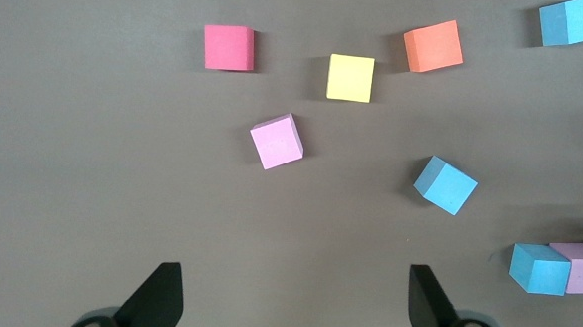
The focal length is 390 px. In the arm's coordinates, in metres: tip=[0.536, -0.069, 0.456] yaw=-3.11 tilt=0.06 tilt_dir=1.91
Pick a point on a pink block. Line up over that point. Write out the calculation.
Pink block: pixel (229, 42)
Where the gripper would land: (307, 136)
Error right in the picture ≈ -0.105 m
Error up in the picture ≈ 0.143 m
Picture right, in the arm's axes = (cos(yaw), sin(yaw)) = (cos(-3.11), sin(-3.11)) = (-1.000, -0.032)
Picture up, in the arm's axes = (-sin(yaw), cos(yaw)) = (0.032, -1.000)
Move = error right × picture right + error up × picture up = -0.105 × (-1.000, -0.032) + 0.143 × (0.032, -1.000) = (0.110, -0.140) m
Goal = tip + move = (0.536, -0.069) + (0.110, -0.140) = (0.646, -0.209) m
Length of the move = √(0.110² + (-0.140)²) = 0.178 m
Already lined up (within 0.02 m)? 0.178 ≥ 0.02, so no
